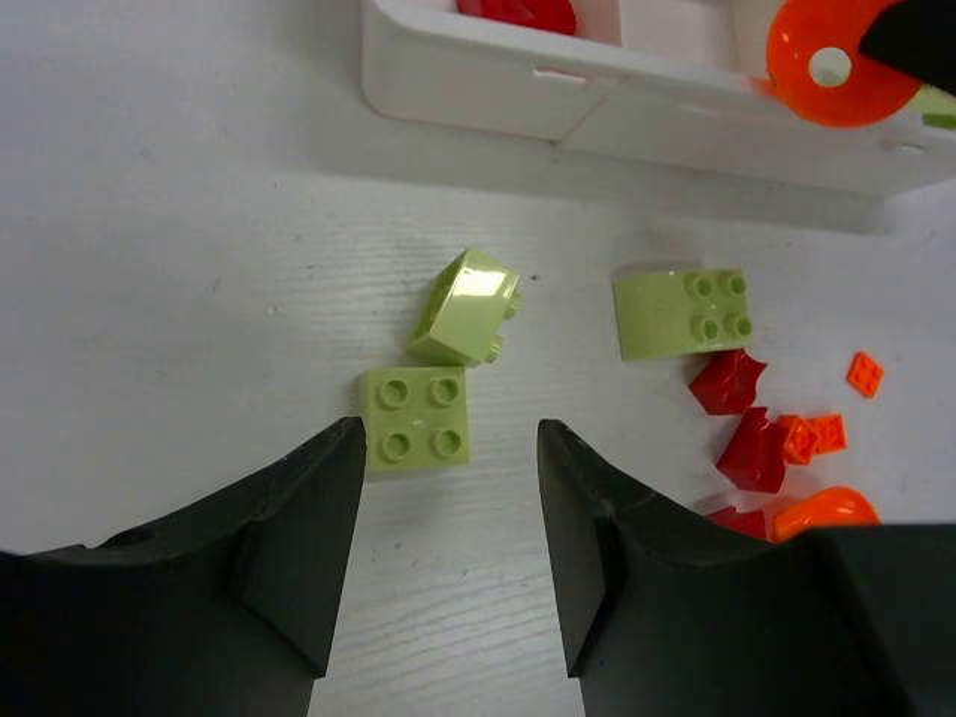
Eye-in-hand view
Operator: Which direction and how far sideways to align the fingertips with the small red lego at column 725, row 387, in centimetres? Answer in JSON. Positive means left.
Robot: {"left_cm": -10.1}
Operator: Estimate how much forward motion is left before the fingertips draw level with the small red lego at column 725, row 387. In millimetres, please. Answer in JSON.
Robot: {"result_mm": 54}
